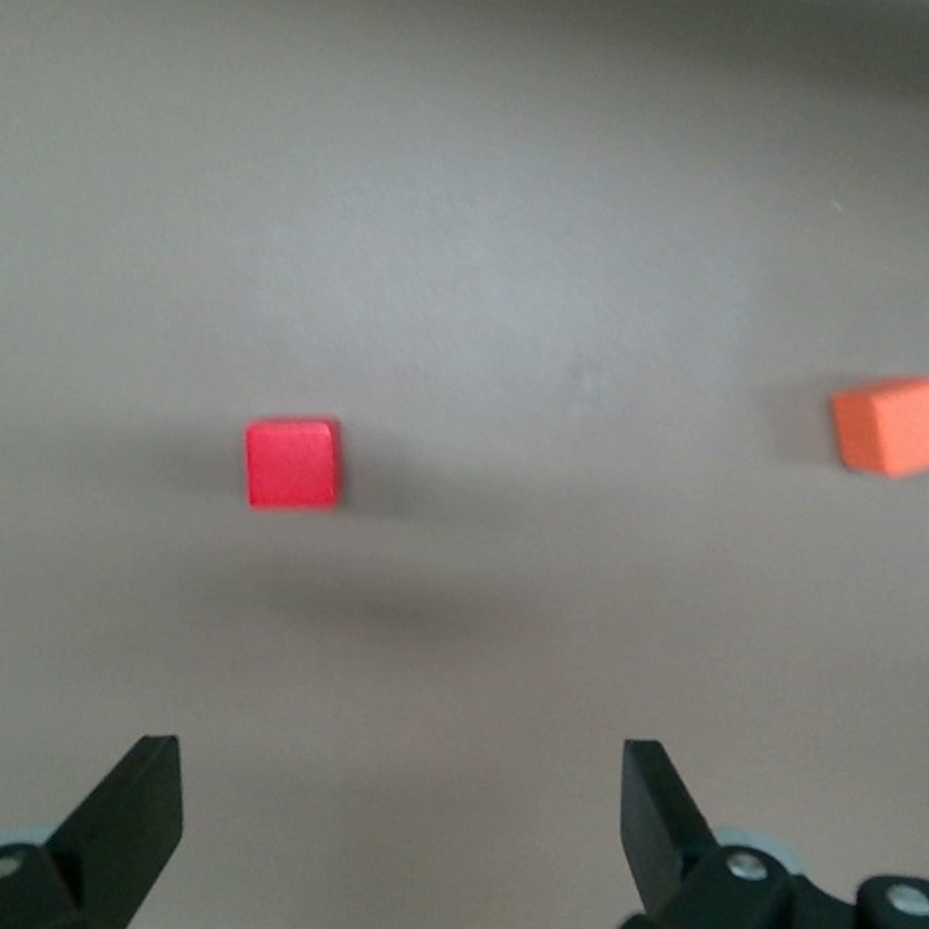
Compared with the jaws, is the orange cube at pixel x=897, y=424 on the left or the right?
right

In the camera on the hand, the orange cube at pixel x=897, y=424 is how much up or down from the gripper center line (cm)? No need to be exact. Spell it out.
up by seven centimetres

How far does the arm still need to advance before the fingertips are even with the orange cube at pixel x=897, y=424 (cm)? No need to be exact. Spell it out.
twenty-nine centimetres

